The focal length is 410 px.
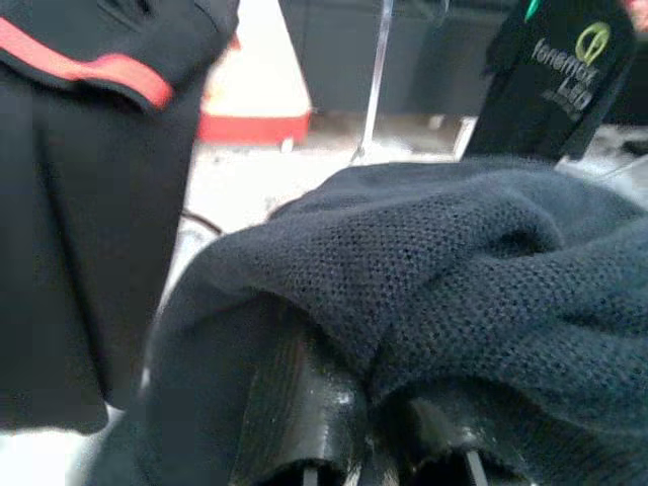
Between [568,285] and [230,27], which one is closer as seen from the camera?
[568,285]

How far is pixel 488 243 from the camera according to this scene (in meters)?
0.063

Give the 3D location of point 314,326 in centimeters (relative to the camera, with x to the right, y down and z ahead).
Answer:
(-0.2, 1.3, 6.3)

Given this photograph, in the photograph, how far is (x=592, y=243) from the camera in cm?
6.7

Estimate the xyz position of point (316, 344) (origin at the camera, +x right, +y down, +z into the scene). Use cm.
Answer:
(-0.2, 1.5, 6.1)

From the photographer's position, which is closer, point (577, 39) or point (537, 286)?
point (537, 286)

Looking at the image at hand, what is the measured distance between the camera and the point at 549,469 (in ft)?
0.231

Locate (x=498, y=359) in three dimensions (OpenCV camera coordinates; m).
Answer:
(0.023, 0.016, 0.056)

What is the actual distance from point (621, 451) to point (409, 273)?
4.8cm

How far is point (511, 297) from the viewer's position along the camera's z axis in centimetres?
5.7

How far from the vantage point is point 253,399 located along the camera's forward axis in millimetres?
61

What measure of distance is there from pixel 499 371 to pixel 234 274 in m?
0.049

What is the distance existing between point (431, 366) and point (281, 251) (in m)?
0.029

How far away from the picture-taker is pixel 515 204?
65 mm

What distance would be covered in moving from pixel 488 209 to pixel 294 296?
3.3 centimetres

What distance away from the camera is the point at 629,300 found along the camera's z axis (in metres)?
0.061

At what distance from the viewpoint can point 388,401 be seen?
0.062m

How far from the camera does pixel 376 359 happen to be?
59mm

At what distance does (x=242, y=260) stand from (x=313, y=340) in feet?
0.073

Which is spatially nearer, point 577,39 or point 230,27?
point 230,27

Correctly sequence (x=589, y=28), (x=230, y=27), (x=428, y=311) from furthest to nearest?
1. (x=589, y=28)
2. (x=230, y=27)
3. (x=428, y=311)

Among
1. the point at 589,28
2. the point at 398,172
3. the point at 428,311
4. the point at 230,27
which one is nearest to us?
the point at 428,311

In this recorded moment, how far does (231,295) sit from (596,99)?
3.380 feet
